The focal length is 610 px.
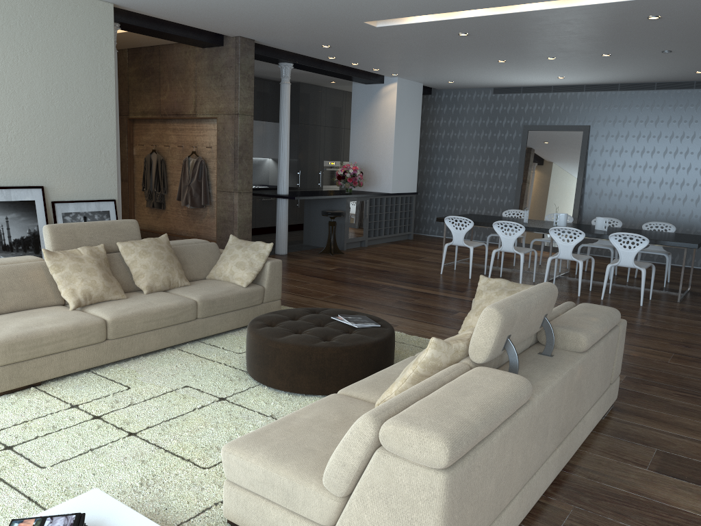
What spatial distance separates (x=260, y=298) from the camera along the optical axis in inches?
212

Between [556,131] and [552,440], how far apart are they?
932cm

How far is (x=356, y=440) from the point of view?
203 centimetres

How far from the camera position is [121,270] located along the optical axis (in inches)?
192

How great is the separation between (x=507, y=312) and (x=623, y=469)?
1291 millimetres

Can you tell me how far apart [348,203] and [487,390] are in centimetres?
807

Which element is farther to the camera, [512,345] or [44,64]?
[44,64]

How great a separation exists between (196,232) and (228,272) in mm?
3582

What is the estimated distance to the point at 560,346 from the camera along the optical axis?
10.4ft

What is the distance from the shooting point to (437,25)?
662 centimetres

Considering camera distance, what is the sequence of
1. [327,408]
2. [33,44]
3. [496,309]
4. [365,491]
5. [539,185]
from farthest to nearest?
1. [539,185]
2. [33,44]
3. [327,408]
4. [496,309]
5. [365,491]

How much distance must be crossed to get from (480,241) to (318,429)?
10.1 metres

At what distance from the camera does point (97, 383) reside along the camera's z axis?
3.94 meters

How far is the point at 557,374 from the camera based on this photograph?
2790 mm

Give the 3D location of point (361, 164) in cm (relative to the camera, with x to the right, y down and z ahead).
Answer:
(20, -186, 1147)

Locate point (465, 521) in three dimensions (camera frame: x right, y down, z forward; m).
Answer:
(0.38, 0.86, 2.01)

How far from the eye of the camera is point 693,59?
7905 millimetres

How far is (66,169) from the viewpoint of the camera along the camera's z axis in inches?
239

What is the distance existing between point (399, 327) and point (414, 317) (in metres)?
0.42

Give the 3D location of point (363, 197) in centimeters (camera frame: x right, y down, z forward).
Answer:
(22, -113, 1051)

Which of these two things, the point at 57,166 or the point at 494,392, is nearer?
the point at 494,392

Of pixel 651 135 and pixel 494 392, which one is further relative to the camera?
pixel 651 135

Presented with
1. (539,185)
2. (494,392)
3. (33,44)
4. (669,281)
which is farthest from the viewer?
(539,185)
